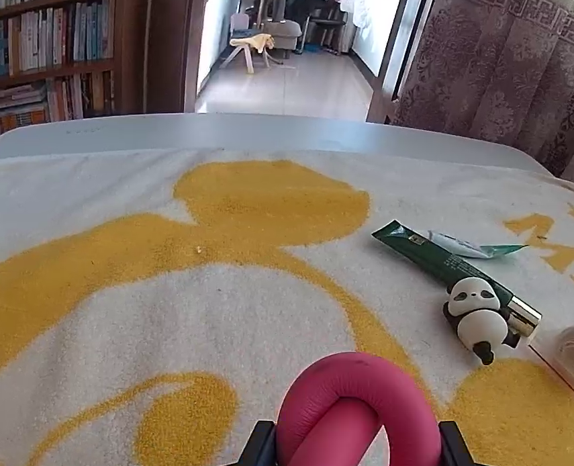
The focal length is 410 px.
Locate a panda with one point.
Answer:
(479, 315)

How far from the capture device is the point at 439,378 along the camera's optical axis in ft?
0.630

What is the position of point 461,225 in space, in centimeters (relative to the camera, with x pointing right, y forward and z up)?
(14.5, 32.7, 1.0)

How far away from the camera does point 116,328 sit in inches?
8.01

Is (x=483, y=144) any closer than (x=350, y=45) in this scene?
Yes

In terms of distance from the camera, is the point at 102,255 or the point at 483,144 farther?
the point at 483,144

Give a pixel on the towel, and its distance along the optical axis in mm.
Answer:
(49,268), 239 mm

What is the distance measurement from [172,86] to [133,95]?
168 millimetres

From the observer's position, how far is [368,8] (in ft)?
9.353

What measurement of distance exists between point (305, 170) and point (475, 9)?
0.430 m

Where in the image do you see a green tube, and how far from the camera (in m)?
(438, 262), 0.259 m

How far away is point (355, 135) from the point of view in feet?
1.590

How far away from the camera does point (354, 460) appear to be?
0.297 ft

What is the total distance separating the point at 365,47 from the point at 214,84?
5.461 feet

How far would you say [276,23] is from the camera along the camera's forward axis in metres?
3.545

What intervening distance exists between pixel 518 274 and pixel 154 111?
1457 mm

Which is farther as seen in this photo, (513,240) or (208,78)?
(208,78)

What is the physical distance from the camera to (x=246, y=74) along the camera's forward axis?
3.340m

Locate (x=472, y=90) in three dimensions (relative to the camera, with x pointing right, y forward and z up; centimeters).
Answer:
(27.7, 58.2, 23.8)

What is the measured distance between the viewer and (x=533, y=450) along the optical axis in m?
0.154
